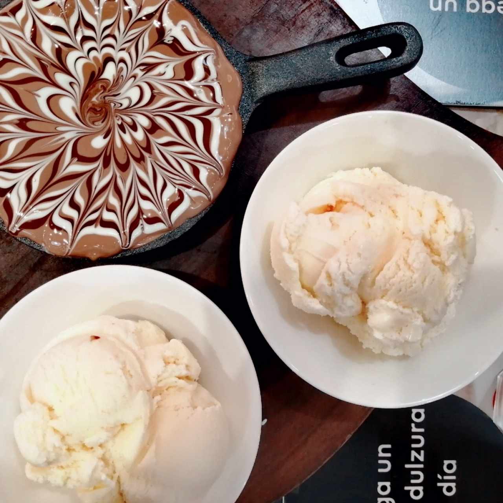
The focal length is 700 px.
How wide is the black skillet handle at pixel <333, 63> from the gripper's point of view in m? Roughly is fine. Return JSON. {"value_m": 0.02}
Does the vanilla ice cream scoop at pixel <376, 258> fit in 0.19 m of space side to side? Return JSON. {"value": true}
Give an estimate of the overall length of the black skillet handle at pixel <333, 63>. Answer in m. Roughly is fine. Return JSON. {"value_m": 0.08}
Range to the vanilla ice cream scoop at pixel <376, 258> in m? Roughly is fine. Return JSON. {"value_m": 0.27}
